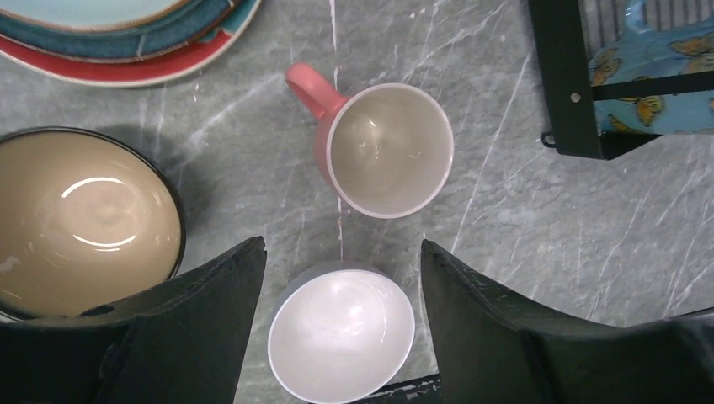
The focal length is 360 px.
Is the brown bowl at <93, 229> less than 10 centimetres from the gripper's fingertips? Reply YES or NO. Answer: NO
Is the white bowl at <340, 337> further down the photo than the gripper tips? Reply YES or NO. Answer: YES
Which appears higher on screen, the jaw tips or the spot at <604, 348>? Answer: the jaw tips
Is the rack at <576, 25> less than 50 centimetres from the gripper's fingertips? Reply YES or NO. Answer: YES
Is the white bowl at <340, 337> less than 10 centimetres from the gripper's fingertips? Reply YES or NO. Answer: NO
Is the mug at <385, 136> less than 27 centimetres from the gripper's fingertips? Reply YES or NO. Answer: YES
